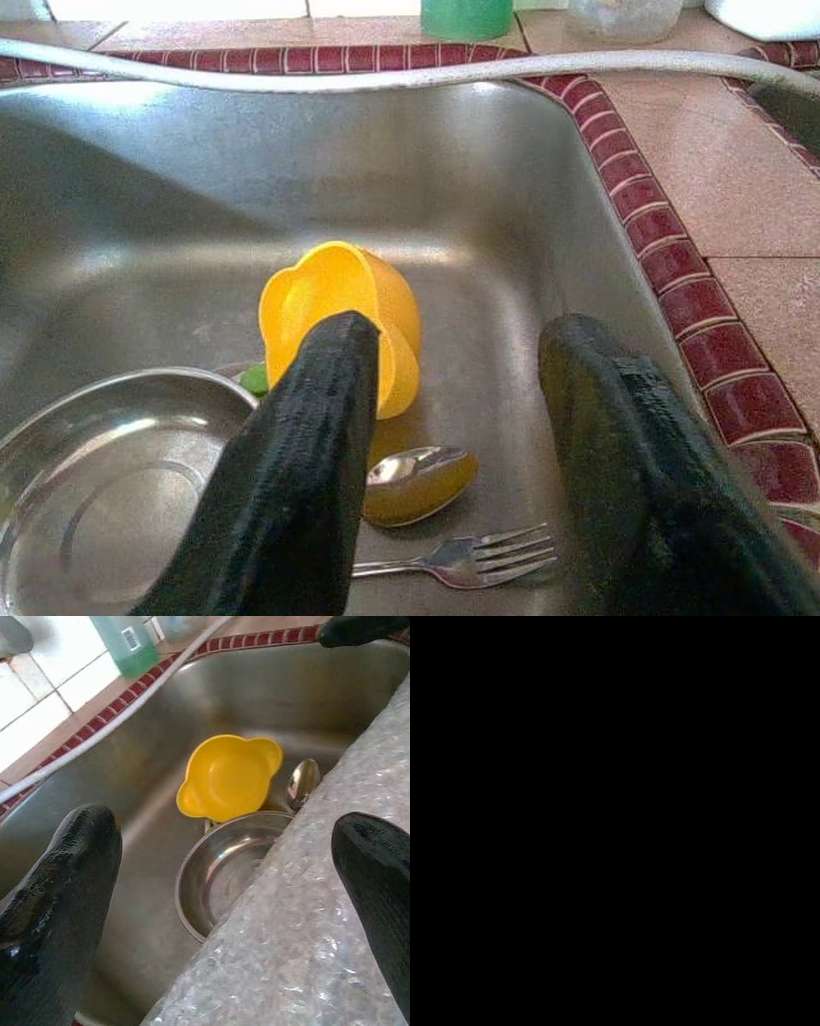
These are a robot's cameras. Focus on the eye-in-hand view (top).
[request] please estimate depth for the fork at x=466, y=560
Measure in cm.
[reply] Around 25.5 centimetres.
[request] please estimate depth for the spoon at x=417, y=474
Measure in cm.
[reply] Around 26.1 centimetres.
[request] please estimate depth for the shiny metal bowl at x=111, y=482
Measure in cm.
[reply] Around 28.6 centimetres.
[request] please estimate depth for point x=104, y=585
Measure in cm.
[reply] Around 25.3 centimetres.
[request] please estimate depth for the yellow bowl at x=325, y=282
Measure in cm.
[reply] Around 32.2 centimetres.
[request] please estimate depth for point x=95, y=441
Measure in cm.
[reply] Around 29.4 centimetres.
